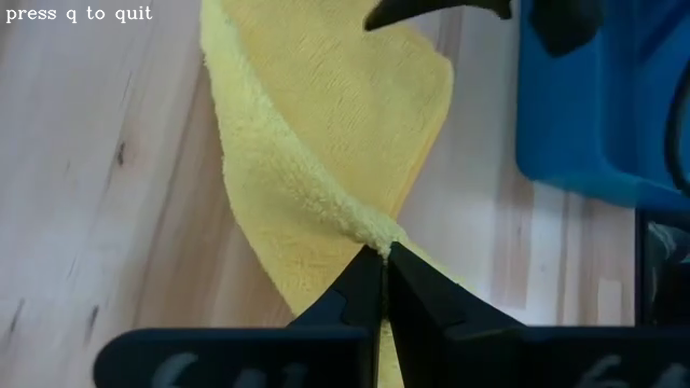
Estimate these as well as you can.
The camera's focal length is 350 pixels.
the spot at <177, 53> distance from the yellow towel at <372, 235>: 6 in
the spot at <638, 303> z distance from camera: 13 in
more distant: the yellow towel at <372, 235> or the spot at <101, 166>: the spot at <101, 166>
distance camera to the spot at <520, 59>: 11 in
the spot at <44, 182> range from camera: 6 in
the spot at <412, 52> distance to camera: 9 in
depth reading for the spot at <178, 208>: 7 in
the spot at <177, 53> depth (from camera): 7 in
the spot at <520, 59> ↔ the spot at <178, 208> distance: 11 in
